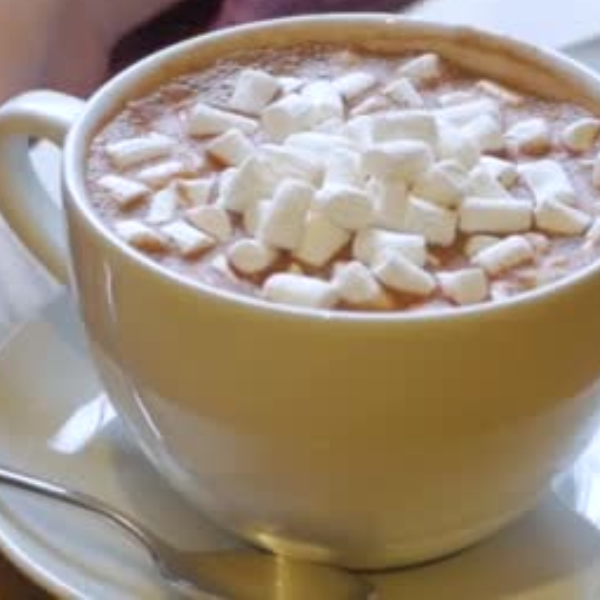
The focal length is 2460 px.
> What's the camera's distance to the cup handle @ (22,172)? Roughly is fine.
The cup handle @ (22,172) sits about 0.52 m away.
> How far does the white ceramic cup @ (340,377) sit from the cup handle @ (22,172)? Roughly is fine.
Looks like 0.11 m.
